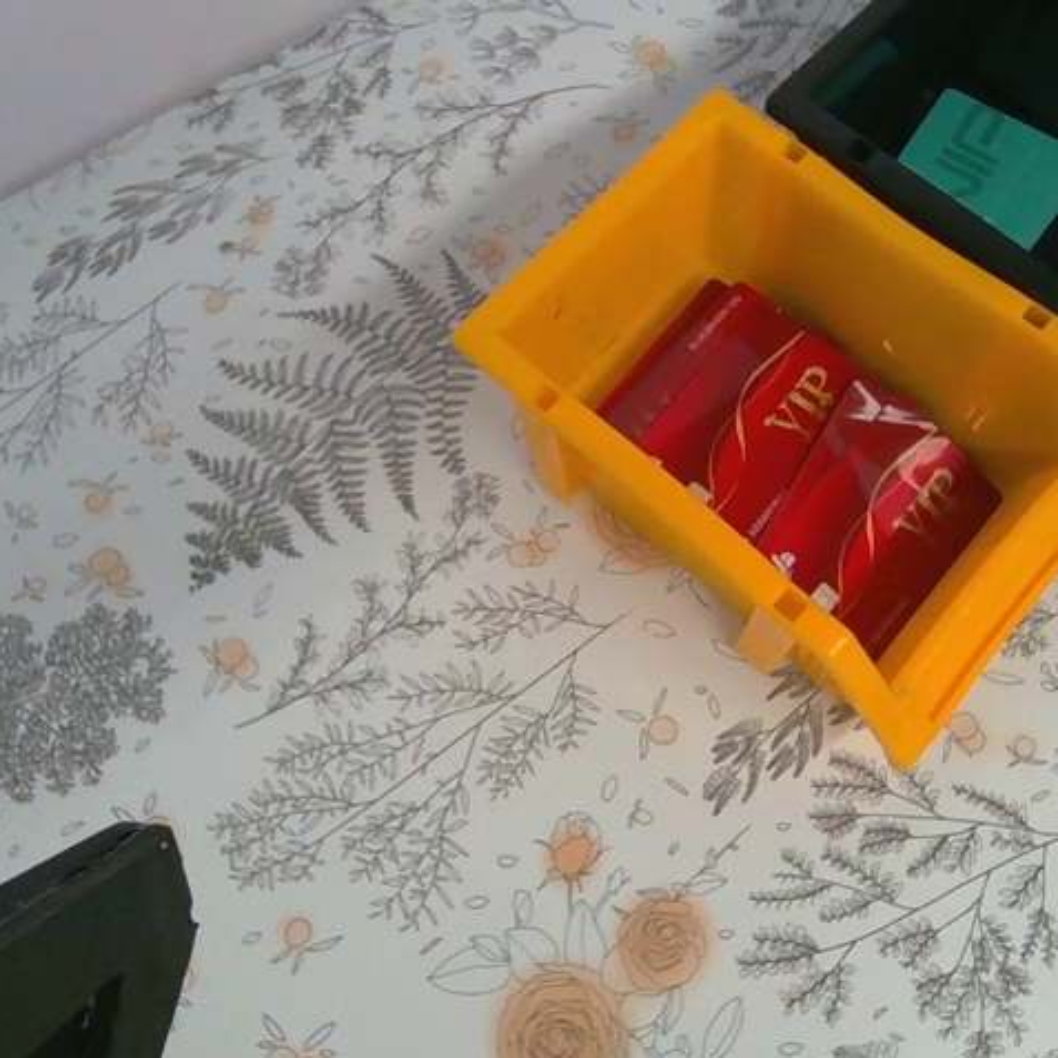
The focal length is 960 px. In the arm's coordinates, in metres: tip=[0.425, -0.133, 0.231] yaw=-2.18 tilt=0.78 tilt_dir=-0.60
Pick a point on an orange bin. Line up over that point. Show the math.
Orange bin: pixel (972, 653)
Where the gripper would land: (646, 871)
Offset right in the picture ≈ 0.099 m
Offset up in the picture ≈ 0.062 m
Picture right, in the arm's axes = (cos(yaw), sin(yaw)) = (cos(-2.18), sin(-2.18)) = (-0.572, -0.820)
Picture up, in the arm's axes = (-sin(yaw), cos(yaw)) = (0.820, -0.572)
Move = offset right × picture right + offset up × picture up = 0.099 × (-0.572, -0.820) + 0.062 × (0.820, -0.572) = (-0.006, -0.117) m
New position = tip + move = (0.425, -0.133) + (-0.006, -0.117) = (0.419, -0.250) m
Distance to move = √((-0.006)² + (-0.117)²) = 0.117 m
Lined up before the move (within 0.02 m)? 0.117 ≥ 0.02, so no
